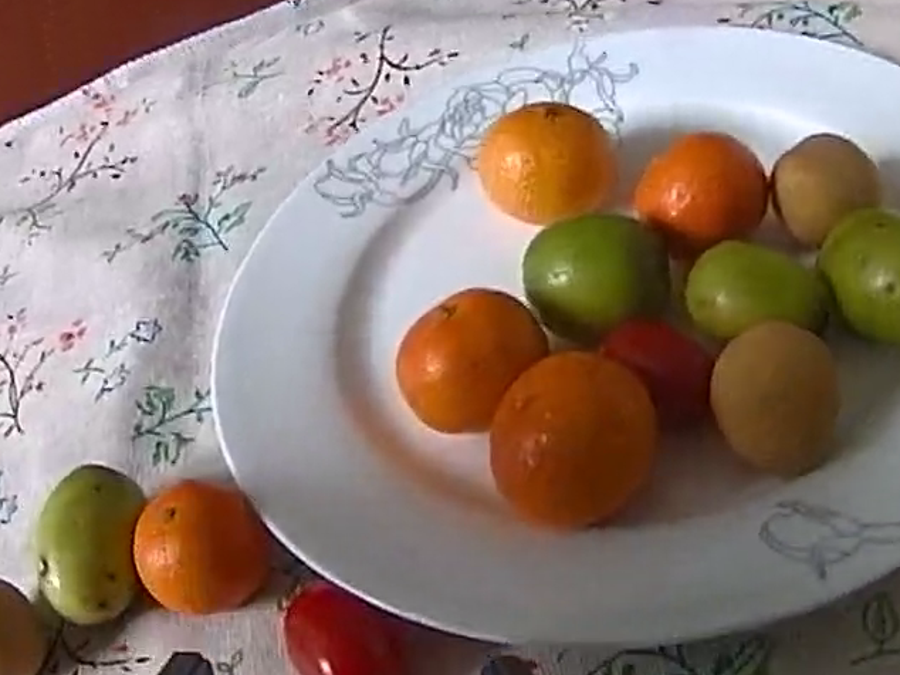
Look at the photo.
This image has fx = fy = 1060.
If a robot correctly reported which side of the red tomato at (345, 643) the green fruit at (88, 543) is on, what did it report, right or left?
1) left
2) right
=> 1)
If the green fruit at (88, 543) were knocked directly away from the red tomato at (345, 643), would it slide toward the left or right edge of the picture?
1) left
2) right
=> 1)
